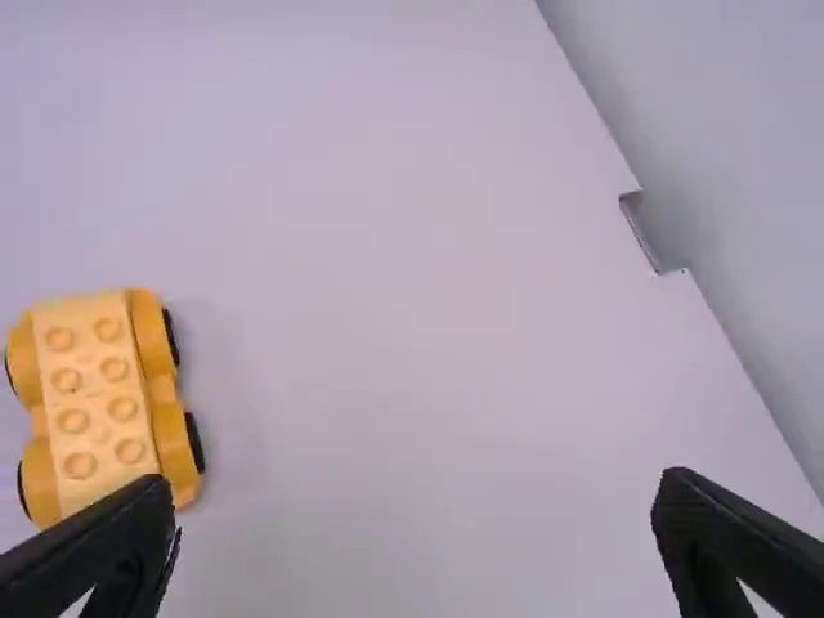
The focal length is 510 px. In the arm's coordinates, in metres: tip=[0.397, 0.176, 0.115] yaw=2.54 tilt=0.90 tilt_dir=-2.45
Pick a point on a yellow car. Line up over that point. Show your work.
Yellow car: at (93, 359)
Going straight down, the gripper lands at: (311, 517)
Error right in the image ~ -0.092 m
Error up in the image ~ 0.055 m
Image right, in the arm's axes = (cos(yaw), sin(yaw)) = (cos(2.54), sin(2.54)) = (-0.824, 0.566)
Image up, in the arm's axes = (-sin(yaw), cos(yaw)) = (-0.566, -0.824)
Move = error right * image right + error up * image up = -0.092 * (-0.824, 0.566) + 0.055 * (-0.566, -0.824) = (0.045, -0.097) m
Target = tip + move = (0.397, 0.176) + (0.045, -0.097) = (0.442, 0.079) m
Length of the move = sqrt(0.045**2 + (-0.097)**2) = 0.107 m
Lined up to begin with (within 0.02 m)? 0.107 >= 0.02, so no
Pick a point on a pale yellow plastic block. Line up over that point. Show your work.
Pale yellow plastic block: at (95, 404)
Going straight down, the gripper lands at: (311, 517)
Error right in the image ~ -0.088 m
Error up in the image ~ 0.038 m
Image right, in the arm's axes = (cos(yaw), sin(yaw)) = (cos(2.54), sin(2.54)) = (-0.824, 0.566)
Image up, in the arm's axes = (-sin(yaw), cos(yaw)) = (-0.566, -0.824)
Move = error right * image right + error up * image up = -0.088 * (-0.824, 0.566) + 0.038 * (-0.566, -0.824) = (0.051, -0.081) m
Target = tip + move = (0.397, 0.176) + (0.051, -0.081) = (0.448, 0.095) m
Length of the move = sqrt(0.051**2 + (-0.081)**2) = 0.096 m
Lined up to begin with (within 0.02 m)? 0.096 >= 0.02, so no
